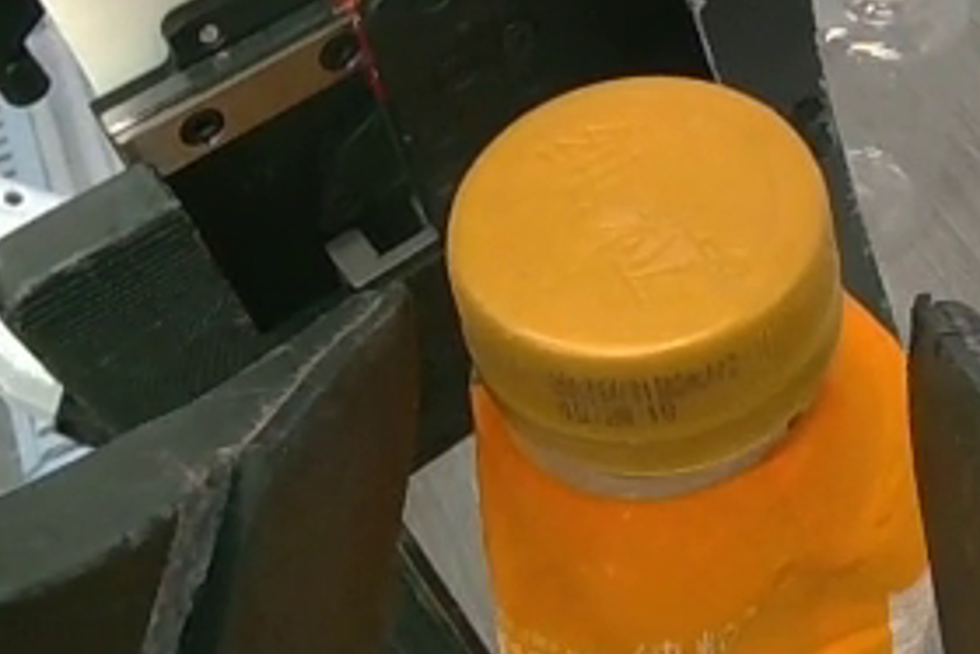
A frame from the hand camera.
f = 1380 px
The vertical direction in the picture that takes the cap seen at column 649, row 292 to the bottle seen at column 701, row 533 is down.
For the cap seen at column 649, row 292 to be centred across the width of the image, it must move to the left.
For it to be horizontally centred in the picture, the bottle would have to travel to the left.
